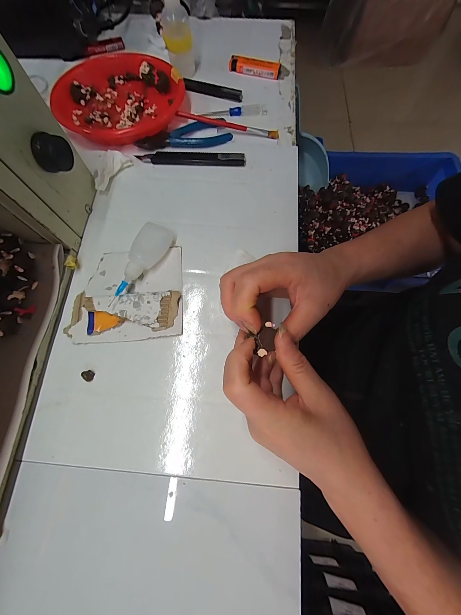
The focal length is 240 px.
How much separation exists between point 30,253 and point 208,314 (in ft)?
0.63

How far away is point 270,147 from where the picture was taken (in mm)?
333

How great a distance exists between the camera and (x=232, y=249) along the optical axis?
0.923 feet

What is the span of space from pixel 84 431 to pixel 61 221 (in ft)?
0.69

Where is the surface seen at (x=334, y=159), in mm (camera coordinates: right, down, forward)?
(304, -430, 712)

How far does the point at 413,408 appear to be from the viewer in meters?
0.22

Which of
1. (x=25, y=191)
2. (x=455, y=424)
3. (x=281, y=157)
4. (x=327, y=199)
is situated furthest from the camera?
(x=327, y=199)

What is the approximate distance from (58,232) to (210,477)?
0.28 metres

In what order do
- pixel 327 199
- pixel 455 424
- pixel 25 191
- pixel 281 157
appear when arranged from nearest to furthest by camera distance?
pixel 455 424
pixel 25 191
pixel 281 157
pixel 327 199

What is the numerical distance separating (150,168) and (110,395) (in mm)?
282

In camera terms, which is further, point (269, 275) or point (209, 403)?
point (209, 403)

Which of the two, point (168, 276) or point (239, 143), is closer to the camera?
point (168, 276)

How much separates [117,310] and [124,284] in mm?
28

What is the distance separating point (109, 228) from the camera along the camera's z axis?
0.29m

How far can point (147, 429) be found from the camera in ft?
0.75

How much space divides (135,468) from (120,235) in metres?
0.25

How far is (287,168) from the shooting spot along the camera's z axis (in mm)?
315

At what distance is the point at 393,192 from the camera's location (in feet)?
2.52

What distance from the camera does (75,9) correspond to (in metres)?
0.36

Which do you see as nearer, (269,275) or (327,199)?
(269,275)

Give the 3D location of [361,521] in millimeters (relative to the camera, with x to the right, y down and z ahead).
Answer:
(91, 150, 172)

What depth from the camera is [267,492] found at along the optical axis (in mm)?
214

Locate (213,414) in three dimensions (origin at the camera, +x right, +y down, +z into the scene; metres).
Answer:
(-0.017, 0.102, 0.233)
